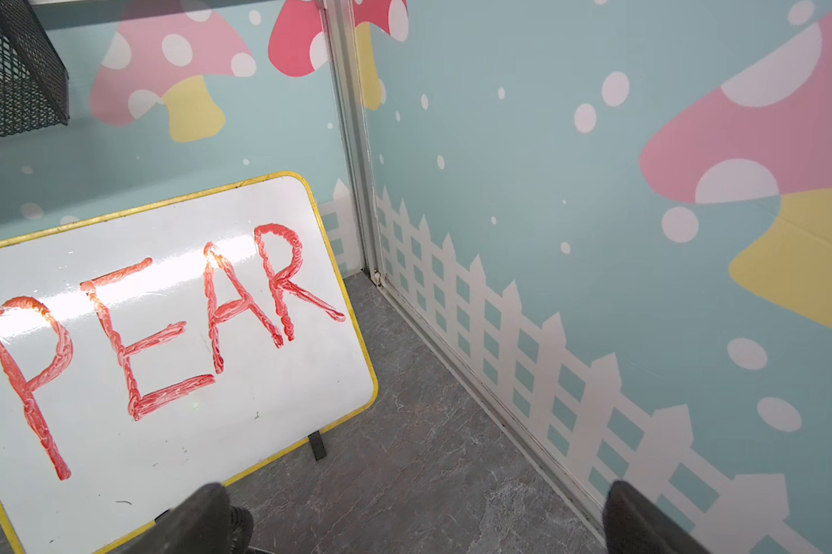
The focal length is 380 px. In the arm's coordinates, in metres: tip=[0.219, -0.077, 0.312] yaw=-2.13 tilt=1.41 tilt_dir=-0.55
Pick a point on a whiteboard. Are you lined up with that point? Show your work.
Whiteboard: pixel (180, 423)
Where the gripper would land, going straight down: below the image
Error right in the image: about -0.259 m
Error up in the image: about 0.199 m
Image right, in the arm's axes = (cos(yaw), sin(yaw)) = (cos(-2.13), sin(-2.13)) = (-0.531, -0.848)
Image up, in the arm's axes = (-sin(yaw), cos(yaw)) = (0.848, -0.531)
Move = error right * image right + error up * image up = -0.259 * (-0.531, -0.848) + 0.199 * (0.848, -0.531) = (0.306, 0.114) m
Goal = tip + move = (0.219, -0.077) + (0.306, 0.114) = (0.525, 0.037) m
Length of the move = sqrt(0.306^2 + 0.114^2) = 0.327 m
Lined up (within 0.02 m)? 0.327 >= 0.02, so no
